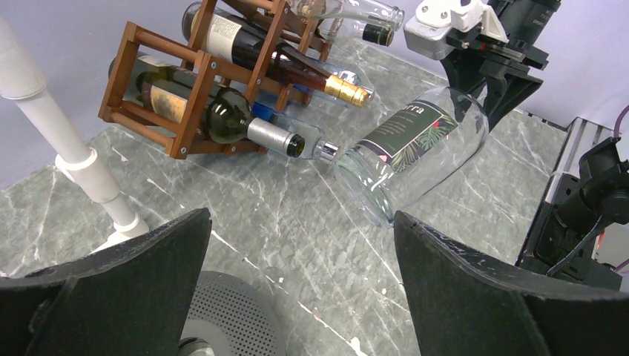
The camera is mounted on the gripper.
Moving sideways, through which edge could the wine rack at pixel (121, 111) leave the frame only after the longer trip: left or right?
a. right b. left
a.
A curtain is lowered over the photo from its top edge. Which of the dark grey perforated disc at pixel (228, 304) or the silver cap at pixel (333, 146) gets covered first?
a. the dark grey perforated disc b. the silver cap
b.
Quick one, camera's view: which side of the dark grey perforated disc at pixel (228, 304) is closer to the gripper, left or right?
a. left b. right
b.
